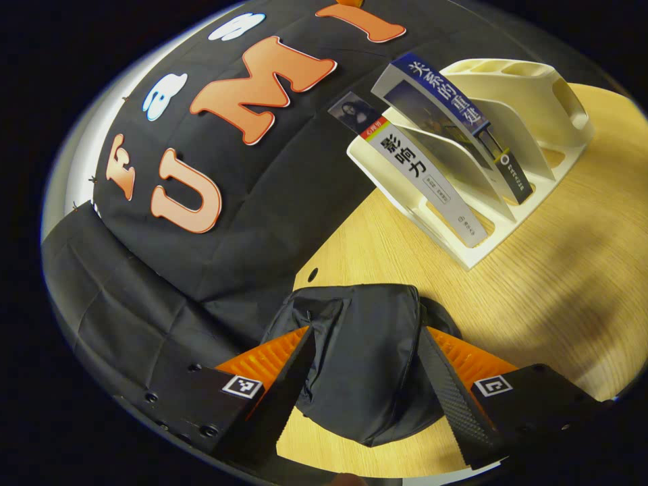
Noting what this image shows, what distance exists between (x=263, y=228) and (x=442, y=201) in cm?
65.1

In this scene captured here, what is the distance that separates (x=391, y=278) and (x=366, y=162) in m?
0.233

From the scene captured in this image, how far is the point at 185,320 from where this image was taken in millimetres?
806

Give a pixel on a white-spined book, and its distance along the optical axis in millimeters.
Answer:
[424,182], 188 millimeters

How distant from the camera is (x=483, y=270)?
19.5 centimetres

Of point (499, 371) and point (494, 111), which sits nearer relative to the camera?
point (499, 371)

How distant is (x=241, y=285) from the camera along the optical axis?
92.5cm

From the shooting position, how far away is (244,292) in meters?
0.954

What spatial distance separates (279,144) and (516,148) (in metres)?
0.579

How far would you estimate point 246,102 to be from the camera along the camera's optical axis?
1.541ft

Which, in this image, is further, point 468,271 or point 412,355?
point 468,271

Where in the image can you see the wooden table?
[573,270]

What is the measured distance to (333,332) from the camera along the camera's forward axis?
0.322 metres

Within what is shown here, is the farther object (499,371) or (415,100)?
(415,100)

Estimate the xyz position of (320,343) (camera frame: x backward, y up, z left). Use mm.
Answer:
(-314, -182, 11)

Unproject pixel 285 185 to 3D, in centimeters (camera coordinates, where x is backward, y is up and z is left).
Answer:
(-65.3, 20.5, 12.5)

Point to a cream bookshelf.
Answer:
(539, 101)

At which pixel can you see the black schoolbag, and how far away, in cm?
(364, 364), 21.5 cm

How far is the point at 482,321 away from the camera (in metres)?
0.162

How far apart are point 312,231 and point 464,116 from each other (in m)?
0.651

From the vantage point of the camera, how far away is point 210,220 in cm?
72.6

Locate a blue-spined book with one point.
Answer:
(449, 91)
